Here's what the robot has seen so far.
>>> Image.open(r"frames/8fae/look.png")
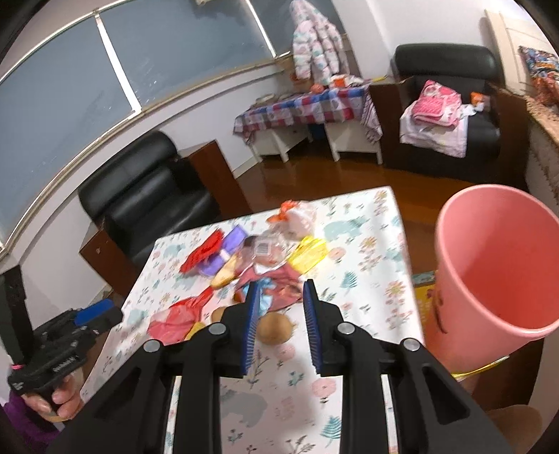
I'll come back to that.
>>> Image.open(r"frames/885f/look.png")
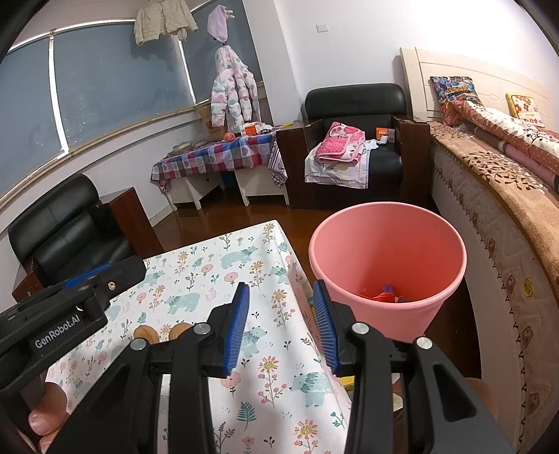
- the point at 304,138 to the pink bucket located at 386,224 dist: 996 mm
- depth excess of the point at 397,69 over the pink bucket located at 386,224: 888 mm
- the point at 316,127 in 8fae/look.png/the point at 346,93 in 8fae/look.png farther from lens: The point at 316,127 in 8fae/look.png
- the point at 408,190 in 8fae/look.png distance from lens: 1044 mm
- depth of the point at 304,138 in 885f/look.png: 1215 mm
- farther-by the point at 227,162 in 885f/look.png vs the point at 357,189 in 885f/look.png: 269 mm
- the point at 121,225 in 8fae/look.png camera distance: 1155 mm
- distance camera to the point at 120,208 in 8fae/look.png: 1157 mm
